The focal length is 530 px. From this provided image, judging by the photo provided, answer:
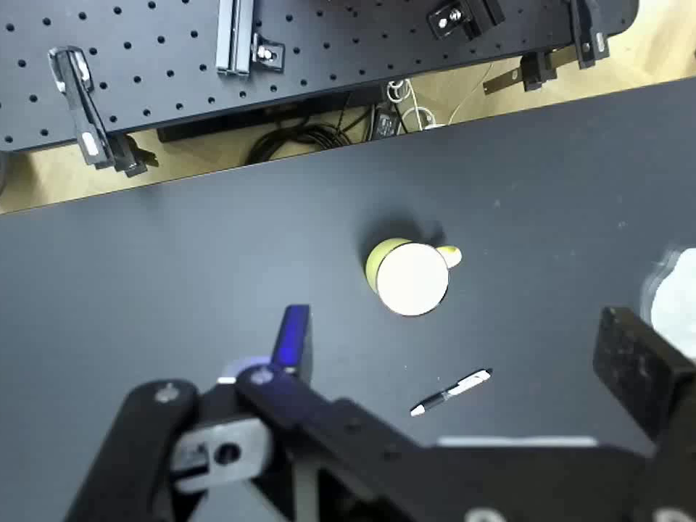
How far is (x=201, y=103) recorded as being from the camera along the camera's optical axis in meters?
0.517

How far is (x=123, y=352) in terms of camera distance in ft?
2.296

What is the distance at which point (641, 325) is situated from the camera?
0.140 metres

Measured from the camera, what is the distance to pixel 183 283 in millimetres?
699

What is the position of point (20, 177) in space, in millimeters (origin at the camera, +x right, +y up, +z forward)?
(-846, 215, 1395)

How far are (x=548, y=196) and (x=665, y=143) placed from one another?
204 millimetres

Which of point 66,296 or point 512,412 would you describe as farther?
point 512,412

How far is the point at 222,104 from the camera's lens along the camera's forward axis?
521 millimetres

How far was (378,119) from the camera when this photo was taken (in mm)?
1381

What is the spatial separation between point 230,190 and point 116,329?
23.3cm

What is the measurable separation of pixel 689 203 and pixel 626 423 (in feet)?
1.204

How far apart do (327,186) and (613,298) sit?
1.582ft

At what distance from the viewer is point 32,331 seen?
0.675m

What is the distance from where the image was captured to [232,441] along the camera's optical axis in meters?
0.114

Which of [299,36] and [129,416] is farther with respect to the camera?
[299,36]

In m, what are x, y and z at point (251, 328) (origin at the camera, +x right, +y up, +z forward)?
(-0.131, -0.091, 0.724)

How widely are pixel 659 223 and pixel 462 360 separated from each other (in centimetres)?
37.5

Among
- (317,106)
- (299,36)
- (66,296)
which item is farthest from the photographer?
(317,106)

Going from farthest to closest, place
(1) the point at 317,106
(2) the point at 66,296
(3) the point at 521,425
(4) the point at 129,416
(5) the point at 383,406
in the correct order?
(1) the point at 317,106 > (3) the point at 521,425 > (5) the point at 383,406 > (2) the point at 66,296 > (4) the point at 129,416

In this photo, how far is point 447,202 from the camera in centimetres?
74.7

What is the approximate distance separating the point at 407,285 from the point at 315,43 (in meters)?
0.299

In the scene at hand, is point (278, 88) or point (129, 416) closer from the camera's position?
point (129, 416)

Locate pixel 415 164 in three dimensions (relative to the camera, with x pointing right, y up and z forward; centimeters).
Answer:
(9.2, 13.2, 73.0)
